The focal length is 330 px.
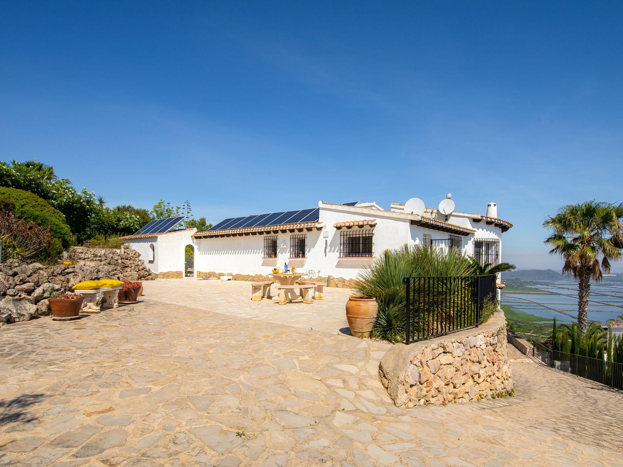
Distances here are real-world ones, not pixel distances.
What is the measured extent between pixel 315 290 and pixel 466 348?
6821mm

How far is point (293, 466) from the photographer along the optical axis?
110 inches

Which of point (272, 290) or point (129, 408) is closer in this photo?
point (129, 408)

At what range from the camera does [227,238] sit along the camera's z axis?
20562 mm

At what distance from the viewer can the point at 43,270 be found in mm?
8266

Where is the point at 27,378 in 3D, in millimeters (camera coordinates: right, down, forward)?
(-3383, 1732, 3986)

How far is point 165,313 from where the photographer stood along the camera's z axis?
27.7 feet

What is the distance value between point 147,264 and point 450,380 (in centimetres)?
2007

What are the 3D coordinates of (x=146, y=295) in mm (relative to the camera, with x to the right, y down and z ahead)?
(-5966, 2242, 12133)

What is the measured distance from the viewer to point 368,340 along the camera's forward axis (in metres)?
5.75

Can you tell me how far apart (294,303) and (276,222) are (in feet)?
28.2

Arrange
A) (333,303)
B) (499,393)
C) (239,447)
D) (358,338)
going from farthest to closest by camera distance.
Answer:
1. (333,303)
2. (499,393)
3. (358,338)
4. (239,447)

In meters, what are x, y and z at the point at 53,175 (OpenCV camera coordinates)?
(-17.79, -3.99, 23.09)

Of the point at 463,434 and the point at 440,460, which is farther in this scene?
the point at 463,434

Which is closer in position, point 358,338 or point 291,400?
point 291,400

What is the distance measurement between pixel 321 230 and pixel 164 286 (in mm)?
7727

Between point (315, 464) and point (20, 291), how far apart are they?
7851mm

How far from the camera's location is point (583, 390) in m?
10.5

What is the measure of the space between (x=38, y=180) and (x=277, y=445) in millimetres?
22183

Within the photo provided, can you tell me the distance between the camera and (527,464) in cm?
340

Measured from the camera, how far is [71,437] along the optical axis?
287cm

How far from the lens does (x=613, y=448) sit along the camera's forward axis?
474 centimetres

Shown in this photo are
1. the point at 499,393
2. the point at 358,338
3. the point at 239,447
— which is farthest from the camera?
the point at 499,393
